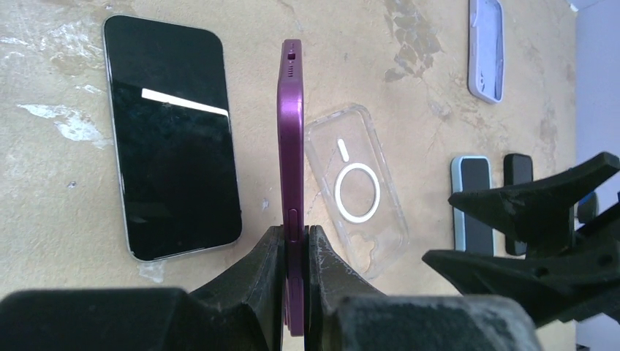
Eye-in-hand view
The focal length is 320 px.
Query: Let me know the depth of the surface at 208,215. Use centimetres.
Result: About 20.4 cm
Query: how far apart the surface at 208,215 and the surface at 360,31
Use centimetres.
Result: About 22.3 cm
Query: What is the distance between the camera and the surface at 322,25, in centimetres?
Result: About 27.5 cm
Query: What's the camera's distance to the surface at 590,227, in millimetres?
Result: About 224 mm
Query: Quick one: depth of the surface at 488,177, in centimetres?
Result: About 40.9 cm
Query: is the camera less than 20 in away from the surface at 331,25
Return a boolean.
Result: True
